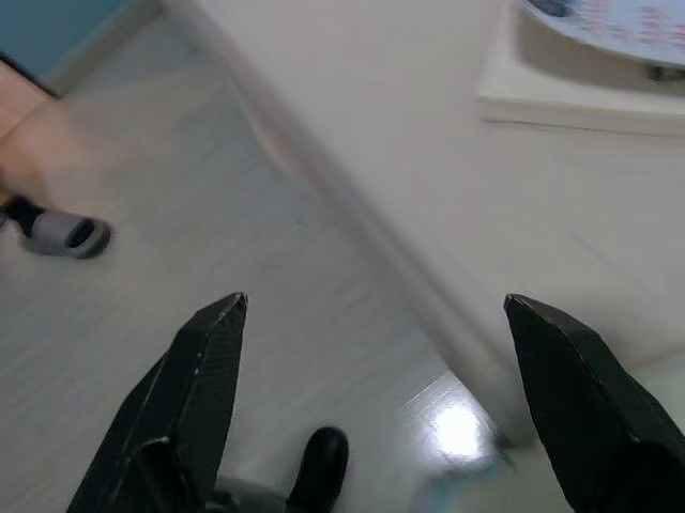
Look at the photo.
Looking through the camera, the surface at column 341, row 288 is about 85 centimeters away.
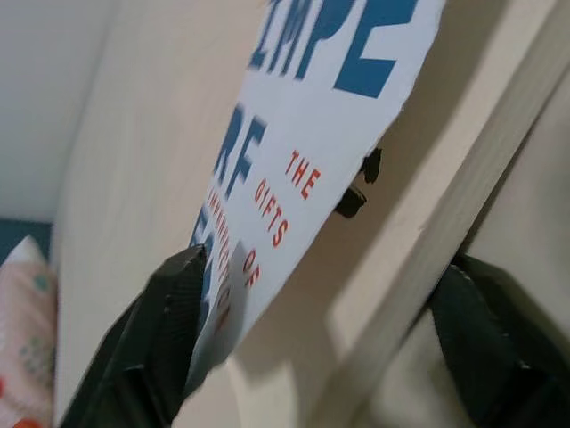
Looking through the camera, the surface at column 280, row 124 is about 11 centimeters away.
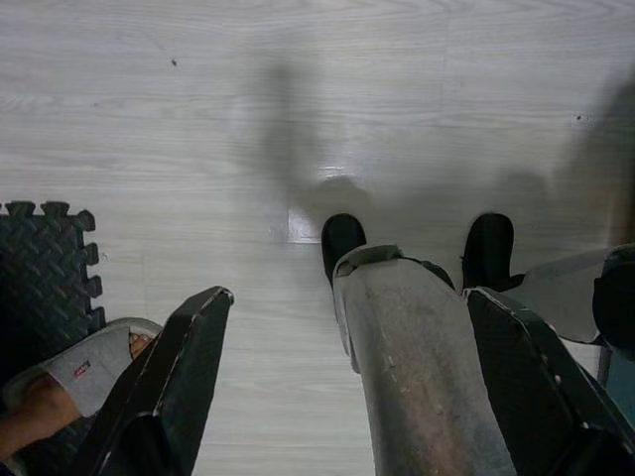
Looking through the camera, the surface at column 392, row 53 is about 60 centimeters away.
